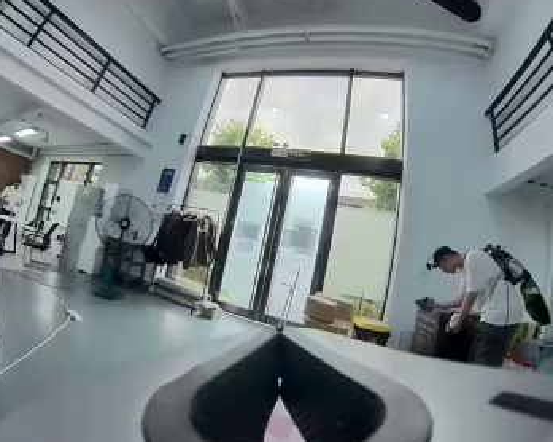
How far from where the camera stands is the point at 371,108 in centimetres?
353.3

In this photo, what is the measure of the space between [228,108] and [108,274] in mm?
3626

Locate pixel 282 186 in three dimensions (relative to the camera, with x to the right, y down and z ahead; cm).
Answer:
(8.7, -53.5, 371.7)

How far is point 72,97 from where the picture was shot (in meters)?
2.660

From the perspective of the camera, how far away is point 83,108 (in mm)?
2893

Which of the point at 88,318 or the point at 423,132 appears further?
the point at 423,132

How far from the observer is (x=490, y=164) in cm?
252.3

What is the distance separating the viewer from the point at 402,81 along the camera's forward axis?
11.166 ft

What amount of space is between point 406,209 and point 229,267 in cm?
272.7

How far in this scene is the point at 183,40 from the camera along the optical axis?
171.02 inches

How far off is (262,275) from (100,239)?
8.621ft

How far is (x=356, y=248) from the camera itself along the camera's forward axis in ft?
10.784

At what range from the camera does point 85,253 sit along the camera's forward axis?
143.74 inches

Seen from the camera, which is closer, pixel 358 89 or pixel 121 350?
pixel 121 350

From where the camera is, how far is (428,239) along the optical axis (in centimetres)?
280.3

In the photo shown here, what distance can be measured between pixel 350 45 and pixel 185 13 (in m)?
3.644

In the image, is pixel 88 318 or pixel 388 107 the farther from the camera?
pixel 388 107

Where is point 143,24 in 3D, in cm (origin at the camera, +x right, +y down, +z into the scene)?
(-264.8, -389.5, 355.6)

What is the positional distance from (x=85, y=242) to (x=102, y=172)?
5.872 feet

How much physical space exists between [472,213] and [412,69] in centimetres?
248.2

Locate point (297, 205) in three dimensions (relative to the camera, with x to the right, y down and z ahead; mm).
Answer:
(326, -228, 3614)
